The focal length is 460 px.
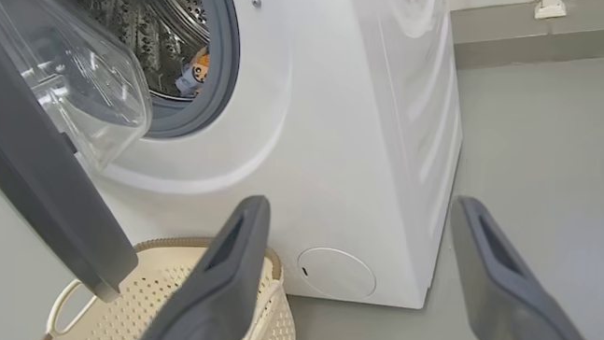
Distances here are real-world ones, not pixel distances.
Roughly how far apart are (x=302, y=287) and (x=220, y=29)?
1.189ft

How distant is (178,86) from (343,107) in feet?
0.887

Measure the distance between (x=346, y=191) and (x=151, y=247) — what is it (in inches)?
12.93

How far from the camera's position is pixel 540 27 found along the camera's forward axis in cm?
103.3

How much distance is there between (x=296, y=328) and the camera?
63.9 cm

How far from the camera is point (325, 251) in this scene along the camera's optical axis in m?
0.567

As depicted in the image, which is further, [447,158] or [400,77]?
[447,158]

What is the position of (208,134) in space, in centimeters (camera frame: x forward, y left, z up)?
(54.6, 10.8, 4.2)

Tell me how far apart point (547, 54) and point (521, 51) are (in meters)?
0.061

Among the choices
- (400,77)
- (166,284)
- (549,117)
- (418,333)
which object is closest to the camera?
(400,77)

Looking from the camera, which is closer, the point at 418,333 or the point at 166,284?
the point at 418,333

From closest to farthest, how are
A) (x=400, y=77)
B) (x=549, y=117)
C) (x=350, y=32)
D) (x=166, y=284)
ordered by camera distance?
1. (x=350, y=32)
2. (x=400, y=77)
3. (x=166, y=284)
4. (x=549, y=117)

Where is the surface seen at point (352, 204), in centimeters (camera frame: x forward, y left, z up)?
(49.9, -5.6, -3.7)

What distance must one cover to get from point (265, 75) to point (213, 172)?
17.1 cm

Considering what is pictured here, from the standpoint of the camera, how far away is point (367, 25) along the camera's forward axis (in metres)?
0.386

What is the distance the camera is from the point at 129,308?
68.2 cm

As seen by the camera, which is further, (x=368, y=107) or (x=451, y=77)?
(x=451, y=77)

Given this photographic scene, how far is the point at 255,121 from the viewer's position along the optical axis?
1.641 ft

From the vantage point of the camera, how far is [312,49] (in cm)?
39.8

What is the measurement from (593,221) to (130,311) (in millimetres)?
677

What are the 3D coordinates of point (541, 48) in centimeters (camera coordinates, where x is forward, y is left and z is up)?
(103.2, -58.2, 29.3)

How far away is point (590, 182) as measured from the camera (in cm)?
69.0

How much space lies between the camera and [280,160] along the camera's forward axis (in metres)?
0.498
